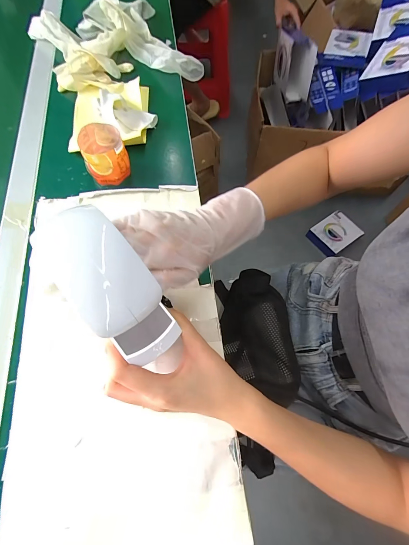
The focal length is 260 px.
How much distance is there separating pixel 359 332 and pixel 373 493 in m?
0.173

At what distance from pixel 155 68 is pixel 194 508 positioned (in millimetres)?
692

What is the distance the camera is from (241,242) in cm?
31.2

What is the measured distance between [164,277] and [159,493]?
217 mm

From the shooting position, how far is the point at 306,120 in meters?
1.095

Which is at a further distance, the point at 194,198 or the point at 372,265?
the point at 194,198

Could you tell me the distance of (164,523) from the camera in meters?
0.231

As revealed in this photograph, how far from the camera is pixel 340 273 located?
455mm

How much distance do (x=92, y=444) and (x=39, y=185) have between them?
1.216ft

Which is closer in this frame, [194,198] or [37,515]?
[37,515]

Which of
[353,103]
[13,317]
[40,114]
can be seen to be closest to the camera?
[13,317]

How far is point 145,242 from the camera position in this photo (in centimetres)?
23.6

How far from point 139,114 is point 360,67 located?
1032 mm

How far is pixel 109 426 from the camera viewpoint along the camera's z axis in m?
0.261

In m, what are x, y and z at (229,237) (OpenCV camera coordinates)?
(0.028, -0.037, 0.294)

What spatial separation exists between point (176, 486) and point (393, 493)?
0.220 meters

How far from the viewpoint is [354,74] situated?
3.412ft

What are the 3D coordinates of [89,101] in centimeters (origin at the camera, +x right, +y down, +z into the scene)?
(-20.2, -29.7, 47.1)

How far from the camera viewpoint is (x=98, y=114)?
1.535ft

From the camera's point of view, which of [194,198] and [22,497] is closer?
[22,497]

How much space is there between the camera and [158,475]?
0.249 meters

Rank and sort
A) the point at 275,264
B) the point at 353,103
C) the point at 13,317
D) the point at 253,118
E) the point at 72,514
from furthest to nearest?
the point at 275,264 > the point at 253,118 > the point at 353,103 > the point at 13,317 > the point at 72,514

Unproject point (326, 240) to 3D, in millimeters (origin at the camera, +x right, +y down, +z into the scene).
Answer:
(543, -136, 1184)
